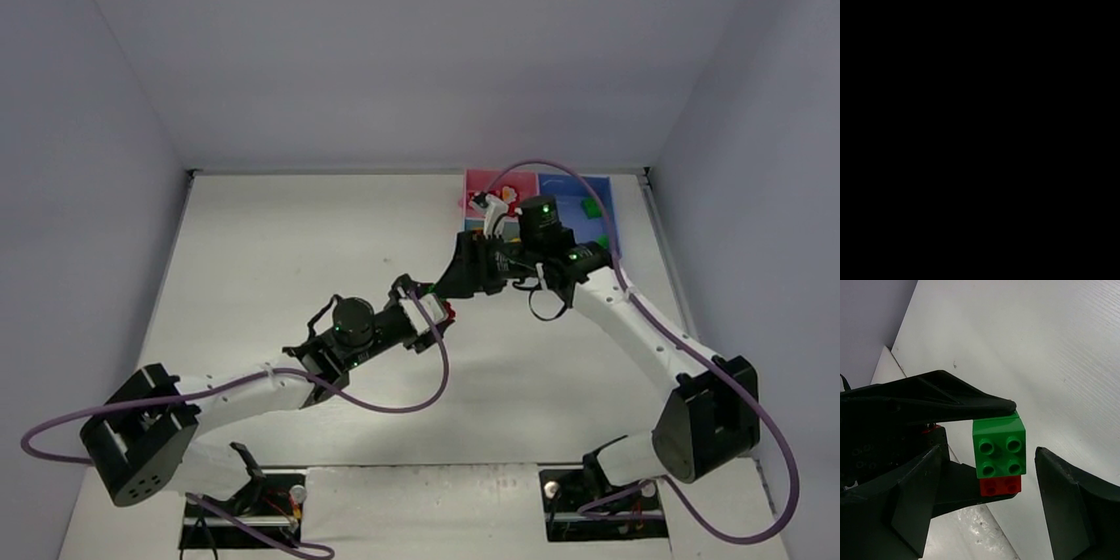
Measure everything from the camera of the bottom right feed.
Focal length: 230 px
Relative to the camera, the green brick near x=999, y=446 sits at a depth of 0.135 m.
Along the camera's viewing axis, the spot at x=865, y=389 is 0.149 m out.
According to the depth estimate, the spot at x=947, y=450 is 0.229 m from the camera.
